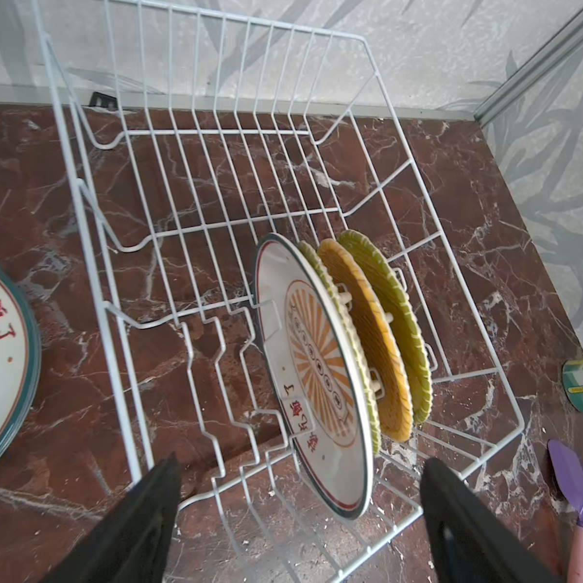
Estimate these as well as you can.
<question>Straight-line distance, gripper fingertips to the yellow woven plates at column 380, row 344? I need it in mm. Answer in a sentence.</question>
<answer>The gap between the jaw tips and the yellow woven plates at column 380, row 344 is about 144mm.</answer>
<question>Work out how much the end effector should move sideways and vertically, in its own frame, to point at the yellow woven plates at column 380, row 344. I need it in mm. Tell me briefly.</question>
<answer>It's 55mm right and 46mm down in the gripper's frame.</answer>
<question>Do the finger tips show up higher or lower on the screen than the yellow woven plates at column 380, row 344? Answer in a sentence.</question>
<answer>In the shot, the finger tips appear lower than the yellow woven plates at column 380, row 344.</answer>
